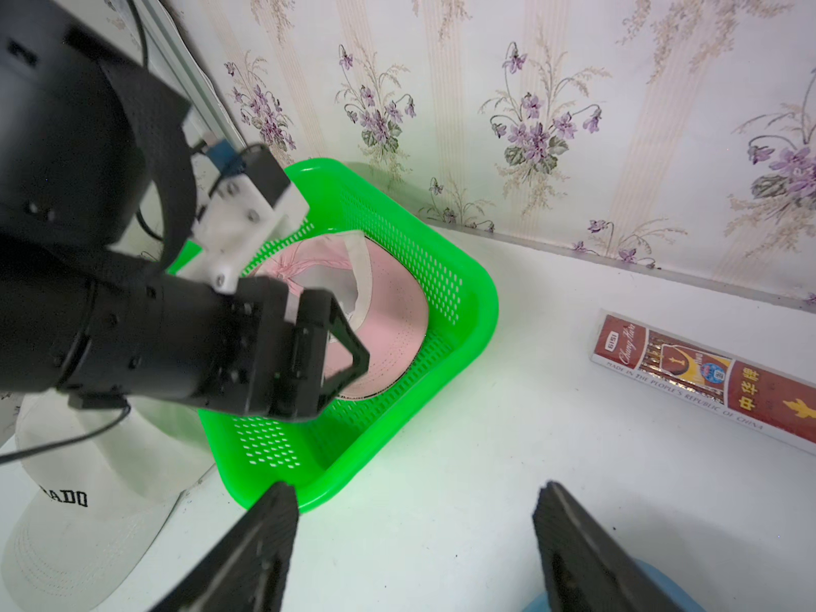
Measure the sideways offset of the white cap seen at (91,508) from the jaws. No need to be exact. Say it as you would aloud.
Left: thirty centimetres
Can you see if the red flat box seen at (727,387) is left of the fingertips? Answer yes or no.
No
up or down in the cam view to aim at the white cap seen at (91,508)
Down
